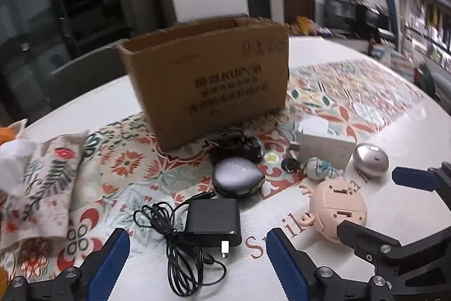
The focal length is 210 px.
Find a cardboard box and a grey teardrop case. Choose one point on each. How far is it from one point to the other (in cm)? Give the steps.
Cardboard box: pixel (202, 76), depth ≈ 22.8 cm
Grey teardrop case: pixel (236, 176), depth ≈ 21.8 cm
Gap in the image plane ≈ 12.5 cm
Depth gap = 22.8 − 21.8 = 1.0 cm
Distance = √(gap in the image plane² + depth gap²) = √(12.5² + 1.0²) = 12.5 cm
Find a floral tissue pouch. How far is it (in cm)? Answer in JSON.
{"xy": [38, 213], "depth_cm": 19.5}
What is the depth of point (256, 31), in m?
0.20
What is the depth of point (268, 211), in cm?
21.3
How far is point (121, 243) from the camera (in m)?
0.10
